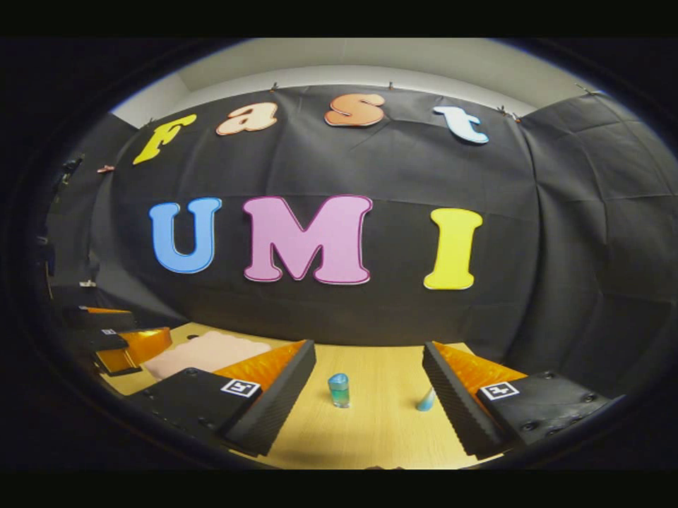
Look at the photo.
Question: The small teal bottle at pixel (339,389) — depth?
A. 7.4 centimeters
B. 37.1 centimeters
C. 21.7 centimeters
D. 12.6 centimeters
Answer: B

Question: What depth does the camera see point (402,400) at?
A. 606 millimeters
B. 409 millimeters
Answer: B

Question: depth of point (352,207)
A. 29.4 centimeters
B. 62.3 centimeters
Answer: B

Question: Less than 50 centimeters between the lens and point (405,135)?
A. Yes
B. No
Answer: B

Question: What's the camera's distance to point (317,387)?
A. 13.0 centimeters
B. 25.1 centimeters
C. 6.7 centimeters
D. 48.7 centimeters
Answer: D

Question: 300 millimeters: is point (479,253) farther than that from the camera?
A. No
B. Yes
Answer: B

